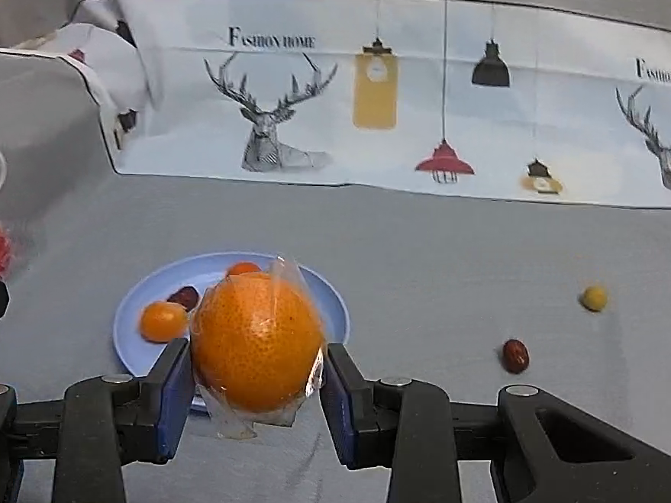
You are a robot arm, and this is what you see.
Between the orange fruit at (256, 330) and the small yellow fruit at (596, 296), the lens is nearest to the orange fruit.
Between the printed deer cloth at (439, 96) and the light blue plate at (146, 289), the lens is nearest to the light blue plate.
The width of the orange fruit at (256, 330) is 31 millimeters.
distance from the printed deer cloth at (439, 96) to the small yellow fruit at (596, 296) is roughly 384 millimeters
